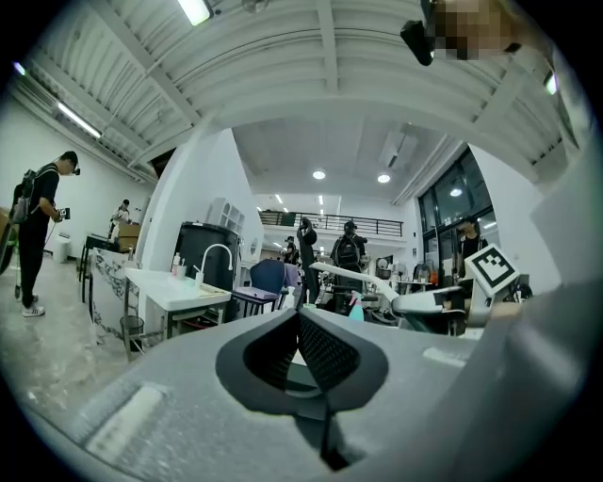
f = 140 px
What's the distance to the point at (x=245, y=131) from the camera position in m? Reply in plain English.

The depth is 4.32 metres.

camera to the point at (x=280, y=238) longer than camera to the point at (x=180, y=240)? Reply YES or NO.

YES

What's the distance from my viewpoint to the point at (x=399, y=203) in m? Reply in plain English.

The point at (x=399, y=203) sits about 5.81 metres away.

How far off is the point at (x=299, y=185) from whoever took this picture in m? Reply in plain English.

Roughly 6.71 metres from the viewpoint.

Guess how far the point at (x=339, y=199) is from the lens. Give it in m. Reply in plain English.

Roughly 6.65 metres.

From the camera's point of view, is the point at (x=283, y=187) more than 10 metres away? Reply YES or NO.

NO

